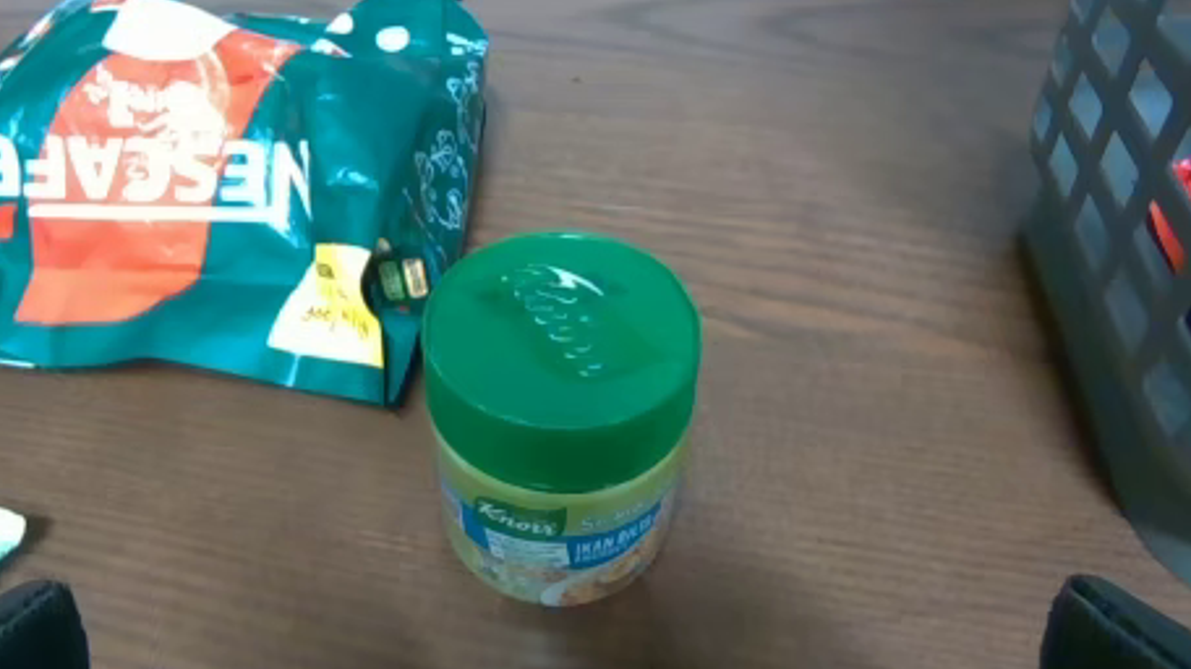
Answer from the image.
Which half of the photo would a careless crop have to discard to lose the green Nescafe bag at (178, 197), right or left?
left
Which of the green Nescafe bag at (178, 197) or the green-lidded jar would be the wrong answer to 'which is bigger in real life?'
the green-lidded jar
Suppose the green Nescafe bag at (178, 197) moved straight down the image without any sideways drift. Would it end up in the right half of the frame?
no
